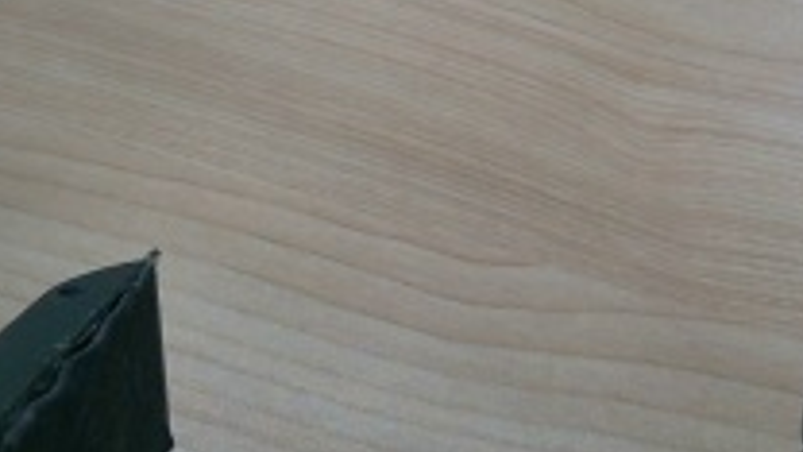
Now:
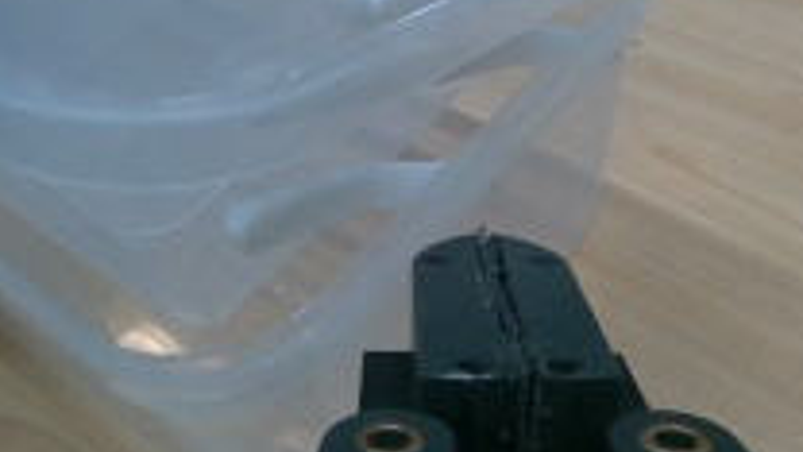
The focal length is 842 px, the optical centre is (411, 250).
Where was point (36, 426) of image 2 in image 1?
out of view
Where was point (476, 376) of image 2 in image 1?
on the gripper
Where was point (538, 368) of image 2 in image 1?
on the gripper
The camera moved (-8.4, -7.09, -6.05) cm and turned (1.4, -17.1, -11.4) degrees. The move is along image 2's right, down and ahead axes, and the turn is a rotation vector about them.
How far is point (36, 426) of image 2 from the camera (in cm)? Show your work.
Same point in image 1: out of view, so can't triangulate
Depth ≈ 26.6 cm
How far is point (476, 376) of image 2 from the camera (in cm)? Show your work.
Same point in image 1: it moves with the camera, so can't triangulate
Depth ≈ 8.3 cm
